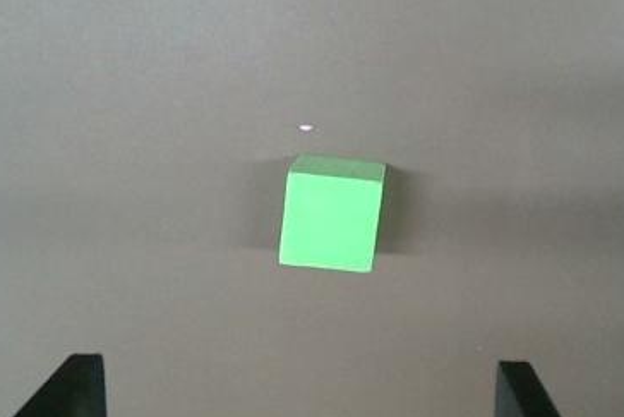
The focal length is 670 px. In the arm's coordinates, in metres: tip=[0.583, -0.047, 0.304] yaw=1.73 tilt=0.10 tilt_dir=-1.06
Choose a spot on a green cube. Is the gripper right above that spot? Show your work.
Green cube: at (331, 194)
Spot straight below the gripper: (364, 193)
Offset right in the picture ≈ -0.020 m
Offset up in the picture ≈ 0.000 m
Picture right, in the arm's axes = (cos(yaw), sin(yaw)) = (cos(1.73), sin(1.73)) = (-0.159, 0.987)
Picture up, in the arm's axes = (-sin(yaw), cos(yaw)) = (-0.987, -0.159)
Move = offset right × picture right + offset up × picture up = -0.020 × (-0.159, 0.987) + 0.000 × (-0.987, -0.159) = (0.003, -0.020) m
Goal = tip + move = (0.583, -0.047) + (0.003, -0.020) = (0.586, -0.067) m
Length of the move = √(0.003² + (-0.020)²) = 0.02022 m
Lined up (within 0.02 m)? 0.02022 ≥ 0.02, so no
